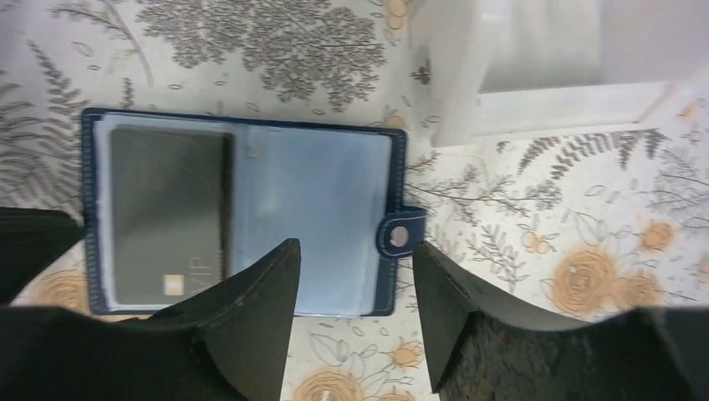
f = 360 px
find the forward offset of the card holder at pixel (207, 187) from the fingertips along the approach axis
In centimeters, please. 3.9cm
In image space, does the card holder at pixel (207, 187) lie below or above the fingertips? above
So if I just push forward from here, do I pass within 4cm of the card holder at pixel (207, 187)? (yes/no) no
